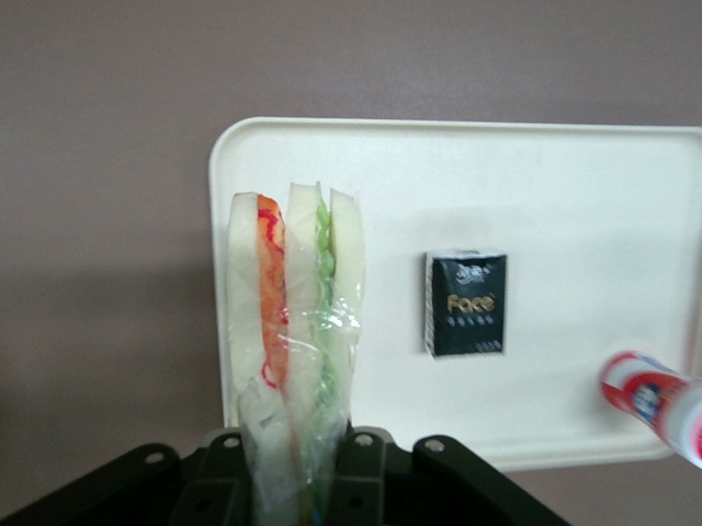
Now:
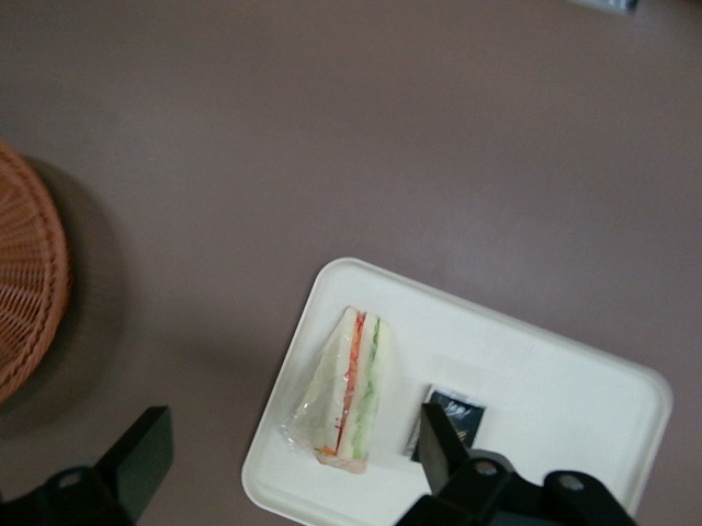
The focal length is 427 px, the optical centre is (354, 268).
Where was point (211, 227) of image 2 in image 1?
[17, 150]
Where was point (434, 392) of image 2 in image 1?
[434, 261]
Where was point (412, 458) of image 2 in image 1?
[435, 354]
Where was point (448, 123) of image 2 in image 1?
out of view
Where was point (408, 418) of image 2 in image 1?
[411, 305]
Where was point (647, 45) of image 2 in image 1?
out of view
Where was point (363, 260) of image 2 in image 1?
[269, 116]
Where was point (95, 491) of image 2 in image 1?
on the gripper
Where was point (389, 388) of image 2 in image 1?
[373, 279]
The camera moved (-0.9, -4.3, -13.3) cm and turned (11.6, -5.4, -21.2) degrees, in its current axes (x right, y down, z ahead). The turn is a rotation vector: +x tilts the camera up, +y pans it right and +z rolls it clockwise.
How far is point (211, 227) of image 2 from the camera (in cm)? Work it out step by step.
In image 1: (17, 150)
Lens distortion: small
Corrected for the turn = (17, 150) rotated by (-11.6, 5.4, 21.2) degrees = (135, 149)
Disparity in y = 149 - 227 = -78 px
Pixels from centre = 149 - 268 = -119 px
Depth = (focal length · move down - pixels from centre · move ahead) / disparity = (427 · (-4.3) - (-119) · (-13.3)) / (-78) = (-1836.1 - 1582.7) / (-78) = -3418.8 / (-78) = 43.8 cm
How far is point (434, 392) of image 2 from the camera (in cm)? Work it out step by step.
In image 1: (434, 261)
Lens distortion: small
Corrected for the turn = (434, 261) rotated by (-11.6, 5.4, 21.2) degrees = (459, 386)
Disparity in x = 459 - 434 = 25 px
Pixels from centre = 459 - 354 = 105 px
Depth = (focal length · move right - pixels from centre · move ahead) / disparity = (427 · (-0.9) - 105 · (-13.3)) / 25 = (-384.3 - (-1396.5)) / 25 = 1012.2 / 25 = 40.5 cm
